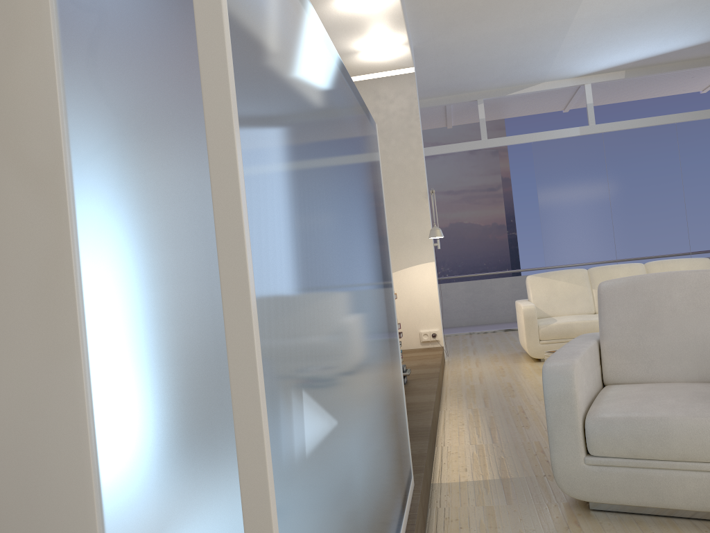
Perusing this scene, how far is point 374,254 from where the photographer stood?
1.91 metres

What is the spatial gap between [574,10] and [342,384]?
256 inches

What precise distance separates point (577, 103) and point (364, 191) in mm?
9328

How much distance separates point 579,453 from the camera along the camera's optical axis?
7.68ft

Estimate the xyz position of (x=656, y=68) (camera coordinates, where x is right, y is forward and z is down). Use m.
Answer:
(4.30, 8.77, -2.82)

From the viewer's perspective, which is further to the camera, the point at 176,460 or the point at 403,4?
the point at 403,4

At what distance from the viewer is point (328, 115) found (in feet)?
4.48

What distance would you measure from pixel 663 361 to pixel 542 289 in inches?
155

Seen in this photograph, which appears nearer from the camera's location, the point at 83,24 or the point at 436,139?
the point at 83,24

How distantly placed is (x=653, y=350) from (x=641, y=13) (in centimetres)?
548

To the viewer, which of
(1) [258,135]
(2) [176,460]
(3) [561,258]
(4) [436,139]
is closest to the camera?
(2) [176,460]

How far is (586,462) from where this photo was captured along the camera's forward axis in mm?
2328

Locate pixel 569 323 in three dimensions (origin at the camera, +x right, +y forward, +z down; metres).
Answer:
(2.07, 5.93, 0.55)

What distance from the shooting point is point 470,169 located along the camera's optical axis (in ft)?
51.0

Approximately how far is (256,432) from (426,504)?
192 cm

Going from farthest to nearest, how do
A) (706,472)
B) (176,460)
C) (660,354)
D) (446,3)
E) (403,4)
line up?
(446,3), (403,4), (660,354), (706,472), (176,460)

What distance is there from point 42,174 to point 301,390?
45 cm

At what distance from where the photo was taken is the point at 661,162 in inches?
346

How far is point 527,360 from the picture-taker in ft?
20.2

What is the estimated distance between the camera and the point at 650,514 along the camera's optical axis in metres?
2.26

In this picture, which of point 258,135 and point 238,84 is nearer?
point 238,84

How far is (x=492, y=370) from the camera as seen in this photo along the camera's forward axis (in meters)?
5.75

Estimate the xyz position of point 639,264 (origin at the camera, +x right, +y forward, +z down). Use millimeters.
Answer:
(3006, 6494, -26)
